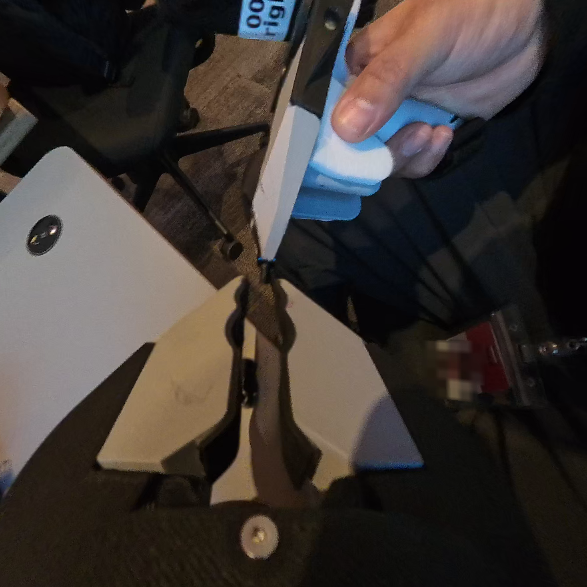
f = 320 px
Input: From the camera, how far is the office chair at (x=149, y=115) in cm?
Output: 62.9
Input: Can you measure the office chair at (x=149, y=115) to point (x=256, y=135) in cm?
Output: 57.6
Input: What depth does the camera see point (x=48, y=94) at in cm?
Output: 73.8
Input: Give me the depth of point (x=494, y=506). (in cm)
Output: 5.9
